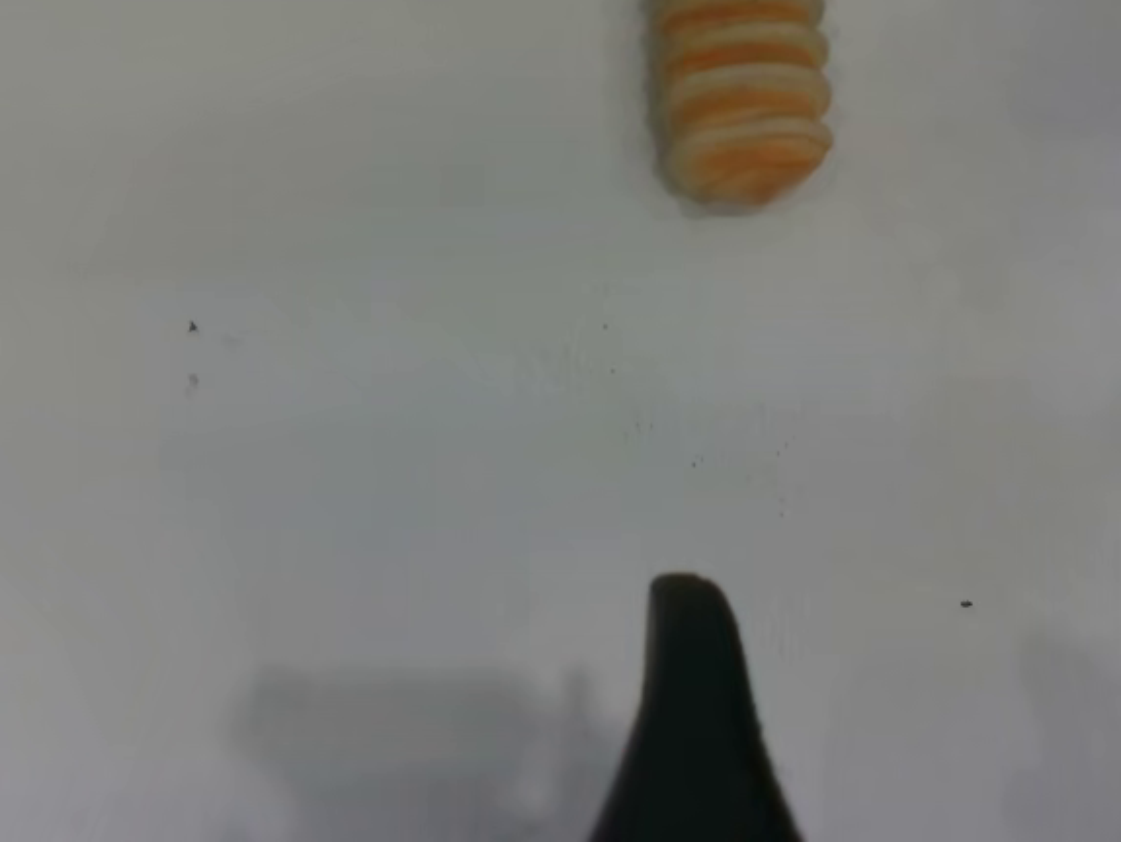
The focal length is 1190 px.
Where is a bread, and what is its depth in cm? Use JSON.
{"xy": [745, 90], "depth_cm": 43.2}
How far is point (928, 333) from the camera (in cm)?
45.4
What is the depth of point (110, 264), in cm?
45.0
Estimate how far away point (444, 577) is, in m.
0.426
